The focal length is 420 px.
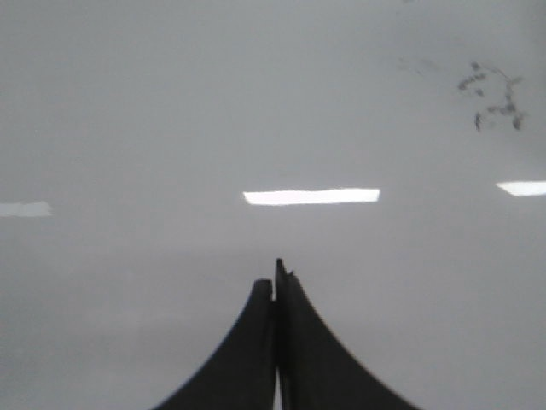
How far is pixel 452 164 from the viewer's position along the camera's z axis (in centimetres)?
33.4

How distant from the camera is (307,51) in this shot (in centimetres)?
34.4

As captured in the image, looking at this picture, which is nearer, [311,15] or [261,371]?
[261,371]

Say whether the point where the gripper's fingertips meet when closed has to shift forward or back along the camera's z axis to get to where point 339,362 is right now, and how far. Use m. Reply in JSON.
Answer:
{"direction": "back", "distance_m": 0.043}

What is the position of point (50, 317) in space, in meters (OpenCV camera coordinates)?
(-0.172, 0.095, 0.331)

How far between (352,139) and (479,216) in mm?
115

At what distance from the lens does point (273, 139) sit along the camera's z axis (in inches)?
13.25

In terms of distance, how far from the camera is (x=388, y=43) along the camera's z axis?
0.344 meters

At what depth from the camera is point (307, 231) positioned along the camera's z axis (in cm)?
32.9

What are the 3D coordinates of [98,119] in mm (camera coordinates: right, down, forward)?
(-139, -61, 342)

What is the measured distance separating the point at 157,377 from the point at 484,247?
26.9 centimetres

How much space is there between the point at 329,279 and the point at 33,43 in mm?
308

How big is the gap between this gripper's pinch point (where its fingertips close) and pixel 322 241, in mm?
215

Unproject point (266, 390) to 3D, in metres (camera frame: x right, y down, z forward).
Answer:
(-0.001, 0.030, 0.065)

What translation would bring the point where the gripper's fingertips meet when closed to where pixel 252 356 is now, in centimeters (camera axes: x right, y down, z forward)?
(-0.6, -0.3, -4.0)

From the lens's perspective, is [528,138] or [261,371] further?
[528,138]

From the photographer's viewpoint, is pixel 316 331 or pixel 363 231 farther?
pixel 363 231

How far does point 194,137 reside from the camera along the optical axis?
0.338m

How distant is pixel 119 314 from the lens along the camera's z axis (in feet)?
1.077

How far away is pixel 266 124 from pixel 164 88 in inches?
3.48

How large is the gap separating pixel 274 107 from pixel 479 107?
16.4cm

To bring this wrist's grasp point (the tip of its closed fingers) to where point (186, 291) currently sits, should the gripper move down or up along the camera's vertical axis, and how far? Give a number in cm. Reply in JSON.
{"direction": "down", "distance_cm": 4.3}

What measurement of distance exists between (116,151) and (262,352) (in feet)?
0.969

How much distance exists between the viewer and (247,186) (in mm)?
333

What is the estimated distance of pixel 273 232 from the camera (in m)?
0.329
